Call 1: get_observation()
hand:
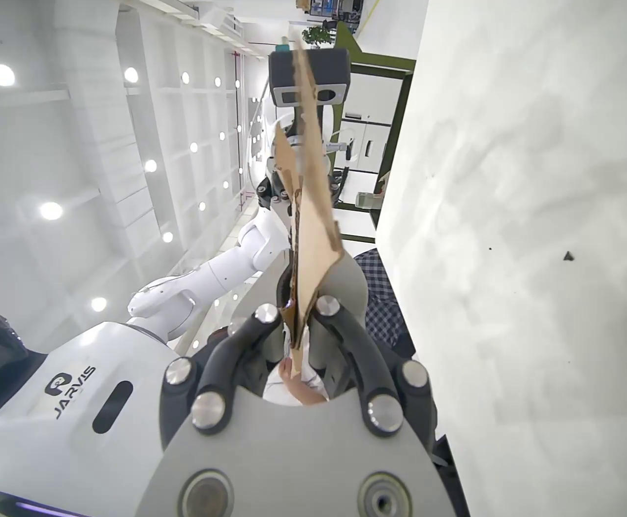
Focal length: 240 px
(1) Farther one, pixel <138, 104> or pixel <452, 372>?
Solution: pixel <138, 104>
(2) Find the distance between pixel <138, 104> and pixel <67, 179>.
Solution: 1.69 m
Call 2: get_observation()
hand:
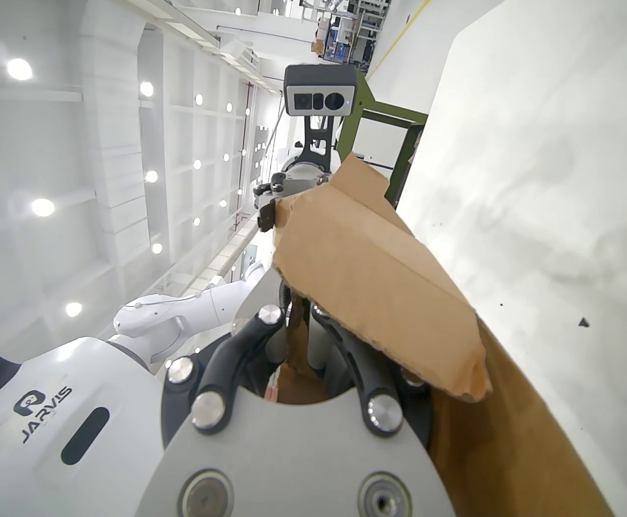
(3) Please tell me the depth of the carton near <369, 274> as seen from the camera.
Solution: 0.08 m
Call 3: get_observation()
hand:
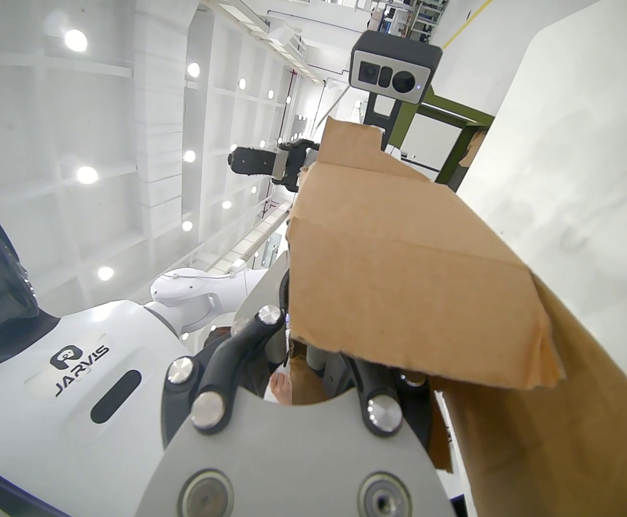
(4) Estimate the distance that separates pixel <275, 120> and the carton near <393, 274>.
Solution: 6.96 m
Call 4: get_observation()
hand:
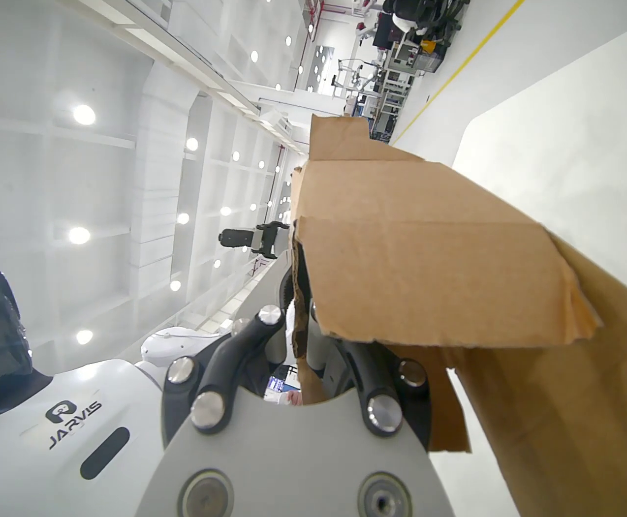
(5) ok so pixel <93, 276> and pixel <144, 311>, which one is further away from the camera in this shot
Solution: pixel <144, 311>
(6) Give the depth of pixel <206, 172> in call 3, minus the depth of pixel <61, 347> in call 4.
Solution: 1.50 m
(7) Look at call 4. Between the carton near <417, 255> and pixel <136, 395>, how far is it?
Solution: 0.46 m
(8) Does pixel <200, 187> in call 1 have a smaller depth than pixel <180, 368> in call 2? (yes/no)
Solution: no
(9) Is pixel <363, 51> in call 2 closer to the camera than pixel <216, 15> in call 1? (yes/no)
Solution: no
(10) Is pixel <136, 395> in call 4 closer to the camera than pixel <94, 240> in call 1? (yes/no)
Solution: yes
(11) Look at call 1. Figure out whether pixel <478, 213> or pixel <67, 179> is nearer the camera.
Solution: pixel <478, 213>
